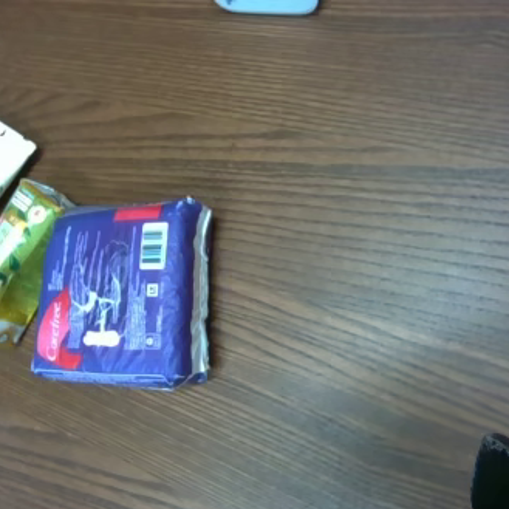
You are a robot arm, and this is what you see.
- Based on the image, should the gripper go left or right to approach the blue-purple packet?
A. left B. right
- A. left
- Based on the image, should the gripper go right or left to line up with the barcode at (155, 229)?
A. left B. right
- A. left
